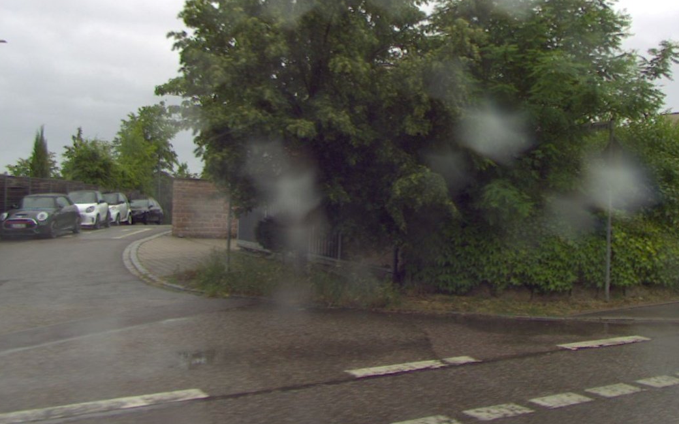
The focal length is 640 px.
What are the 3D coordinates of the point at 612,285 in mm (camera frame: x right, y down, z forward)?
(4609, 1197, 11177)

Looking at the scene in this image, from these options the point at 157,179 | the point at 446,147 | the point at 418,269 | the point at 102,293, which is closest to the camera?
the point at 102,293

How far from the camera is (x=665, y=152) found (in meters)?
12.0

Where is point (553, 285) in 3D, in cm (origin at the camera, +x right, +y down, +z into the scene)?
(351, 116, 1084)

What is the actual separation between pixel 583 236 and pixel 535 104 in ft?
7.47

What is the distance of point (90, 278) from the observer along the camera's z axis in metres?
11.1

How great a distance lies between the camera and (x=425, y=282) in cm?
1089

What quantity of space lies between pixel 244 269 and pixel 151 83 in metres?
21.2

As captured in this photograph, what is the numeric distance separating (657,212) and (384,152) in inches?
218

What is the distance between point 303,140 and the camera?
1171cm

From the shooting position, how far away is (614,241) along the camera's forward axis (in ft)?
36.8

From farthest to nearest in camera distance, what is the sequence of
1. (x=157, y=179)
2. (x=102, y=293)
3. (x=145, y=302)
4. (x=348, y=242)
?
1. (x=157, y=179)
2. (x=348, y=242)
3. (x=102, y=293)
4. (x=145, y=302)

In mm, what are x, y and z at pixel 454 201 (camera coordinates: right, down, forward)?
(1893, -169, 10779)

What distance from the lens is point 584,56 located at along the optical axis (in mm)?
10894

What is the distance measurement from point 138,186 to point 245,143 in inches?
1341

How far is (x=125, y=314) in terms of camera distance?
26.0 ft

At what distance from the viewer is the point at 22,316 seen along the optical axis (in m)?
7.69

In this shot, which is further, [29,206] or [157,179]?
[157,179]

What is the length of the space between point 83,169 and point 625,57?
26774 millimetres

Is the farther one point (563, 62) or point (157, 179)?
point (157, 179)

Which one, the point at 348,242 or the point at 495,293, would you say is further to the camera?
the point at 348,242

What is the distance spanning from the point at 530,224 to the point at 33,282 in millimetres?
8448

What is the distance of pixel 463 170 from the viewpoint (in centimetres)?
1059
